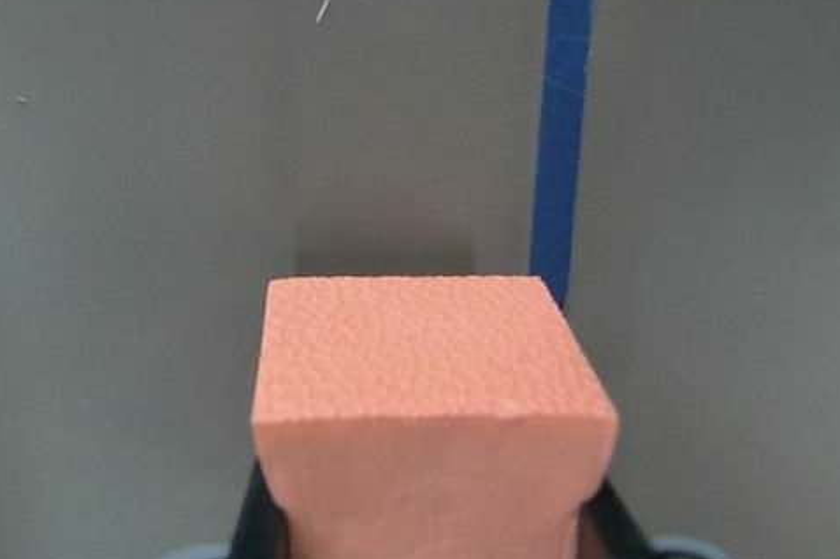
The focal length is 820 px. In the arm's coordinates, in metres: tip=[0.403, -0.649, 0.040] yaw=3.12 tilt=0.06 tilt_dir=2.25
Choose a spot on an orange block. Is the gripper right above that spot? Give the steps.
Orange block: pixel (434, 417)
Going straight down, the gripper lands at: (422, 498)
Gap right in the image ≈ -0.001 m
Gap up in the image ≈ 0.028 m
Image right, in the arm's axes = (cos(yaw), sin(yaw)) = (cos(3.12), sin(3.12)) = (-1.000, 0.022)
Image up, in the arm's axes = (-sin(yaw), cos(yaw)) = (-0.022, -1.000)
Move = gap right × image right + gap up × image up = -0.001 × (-1.000, 0.022) + 0.028 × (-0.022, -1.000) = (0.000, -0.028) m
Goal = tip + move = (0.403, -0.649) + (0.000, -0.028) = (0.403, -0.677) m
Length of the move = √(0.000² + (-0.028)²) = 0.028 m
Lined up (within 0.02 m)? 0.028 ≥ 0.02, so no
